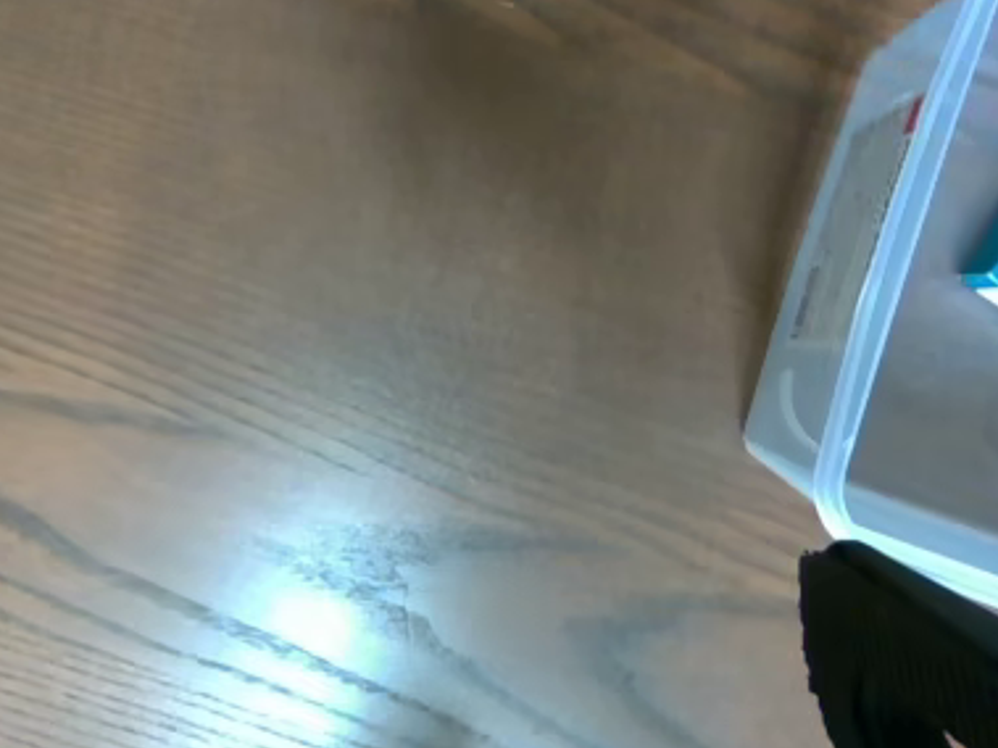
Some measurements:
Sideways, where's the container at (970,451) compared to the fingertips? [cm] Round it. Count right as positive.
+22
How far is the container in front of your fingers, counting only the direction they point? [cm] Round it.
19
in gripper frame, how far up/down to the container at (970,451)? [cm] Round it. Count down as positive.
+12
